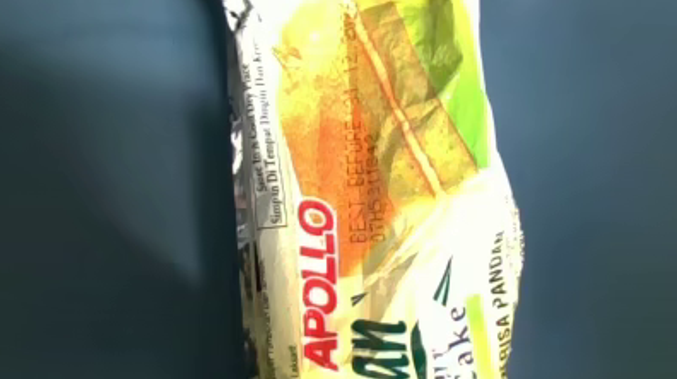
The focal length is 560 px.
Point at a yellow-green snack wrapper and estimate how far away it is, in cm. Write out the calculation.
Position in the image: (378, 214)
Opposite edges: (242, 250), (516, 224)
Span in pixels = √((516 - 242)² + (250 - 224)²) = 275 px
Physical span ≈ 5.0 cm
Depth = focal length × physical span / span in pixels = 560 × 5.0 / 275 = 10.2 cm
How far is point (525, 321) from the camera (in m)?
0.107
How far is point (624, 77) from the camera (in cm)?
9.0
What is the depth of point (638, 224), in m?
0.095
